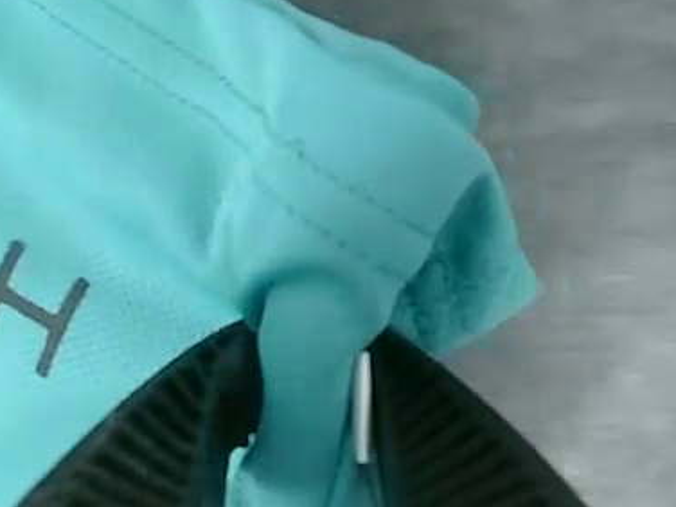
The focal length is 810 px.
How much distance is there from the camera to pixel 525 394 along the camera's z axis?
0.559 feet

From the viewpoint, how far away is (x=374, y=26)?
0.509 ft

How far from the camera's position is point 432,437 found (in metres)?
0.104

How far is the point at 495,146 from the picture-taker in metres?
0.158

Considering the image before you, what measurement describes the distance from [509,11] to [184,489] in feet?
0.342

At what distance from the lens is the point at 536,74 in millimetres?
154

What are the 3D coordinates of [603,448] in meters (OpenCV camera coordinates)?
(0.055, 0.041, 0.171)

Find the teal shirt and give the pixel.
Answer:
(114,177)

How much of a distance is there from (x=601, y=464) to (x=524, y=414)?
0.064ft

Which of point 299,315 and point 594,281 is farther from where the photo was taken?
point 594,281

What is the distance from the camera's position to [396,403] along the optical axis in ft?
0.362

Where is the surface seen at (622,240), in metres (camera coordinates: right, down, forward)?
(0.056, -0.003, 0.160)

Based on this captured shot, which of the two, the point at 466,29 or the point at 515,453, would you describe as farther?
the point at 466,29

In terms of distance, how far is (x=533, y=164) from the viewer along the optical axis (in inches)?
6.22

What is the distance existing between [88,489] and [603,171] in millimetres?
110

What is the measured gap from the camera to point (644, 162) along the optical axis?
155 mm

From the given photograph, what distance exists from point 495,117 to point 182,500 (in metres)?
0.095
